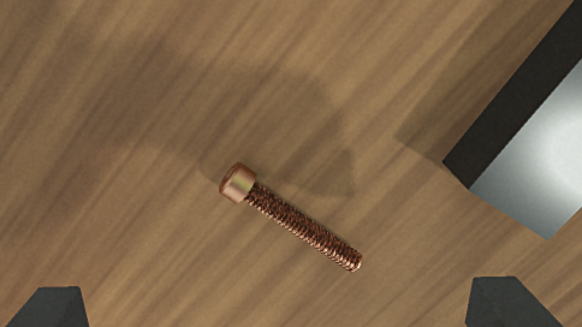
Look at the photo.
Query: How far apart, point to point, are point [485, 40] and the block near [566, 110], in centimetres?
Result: 2.4 cm
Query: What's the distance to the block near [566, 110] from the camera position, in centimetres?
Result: 10.6 cm
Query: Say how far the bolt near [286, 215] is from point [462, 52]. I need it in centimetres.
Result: 5.7 cm
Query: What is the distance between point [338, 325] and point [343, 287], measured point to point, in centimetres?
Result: 1.3 cm
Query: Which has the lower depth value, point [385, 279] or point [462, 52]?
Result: point [462, 52]
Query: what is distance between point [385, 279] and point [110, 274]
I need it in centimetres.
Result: 7.8 cm
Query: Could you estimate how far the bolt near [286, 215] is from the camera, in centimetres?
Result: 12.4 cm
